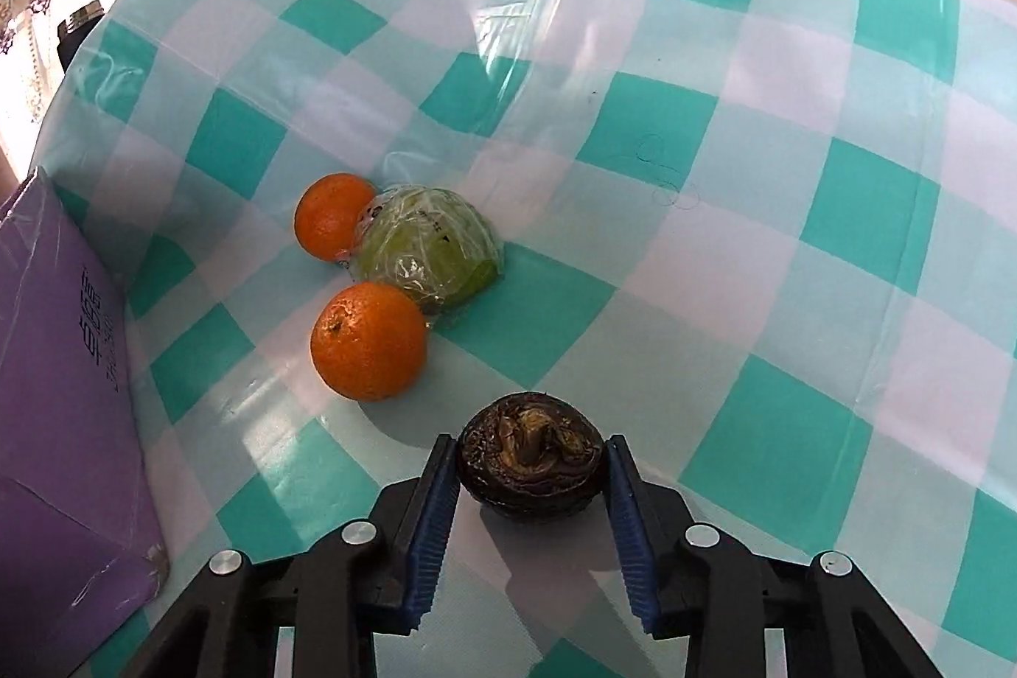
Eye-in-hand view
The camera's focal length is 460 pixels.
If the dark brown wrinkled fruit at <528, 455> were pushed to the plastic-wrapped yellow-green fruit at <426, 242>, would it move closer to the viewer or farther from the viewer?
farther
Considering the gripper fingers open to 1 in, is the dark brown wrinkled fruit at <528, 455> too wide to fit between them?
yes
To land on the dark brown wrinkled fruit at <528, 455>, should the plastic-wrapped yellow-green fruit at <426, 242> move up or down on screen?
down
